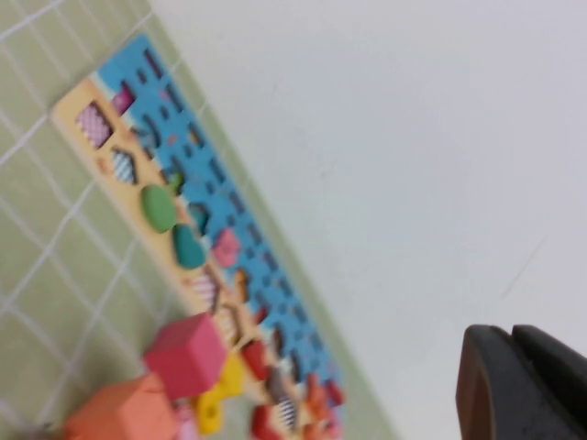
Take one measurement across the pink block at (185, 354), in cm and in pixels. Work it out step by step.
True span ~ 5.2 cm
Opposite edges: (170, 323), (204, 392)
Span in pixels = sqrt((204 - 170)**2 + (392 - 323)**2) = 77 px
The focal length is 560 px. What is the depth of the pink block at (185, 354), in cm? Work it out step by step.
Depth = focal length * true span / span in pixels = 560 * 5.2 / 77 = 37.8 cm
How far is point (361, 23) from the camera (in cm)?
56.6
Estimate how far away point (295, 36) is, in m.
0.574
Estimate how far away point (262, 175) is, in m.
0.653
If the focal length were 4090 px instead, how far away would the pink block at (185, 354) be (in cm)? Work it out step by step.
Depth = focal length * true span / span in pixels = 4090 * 5.2 / 77 = 276.2 cm
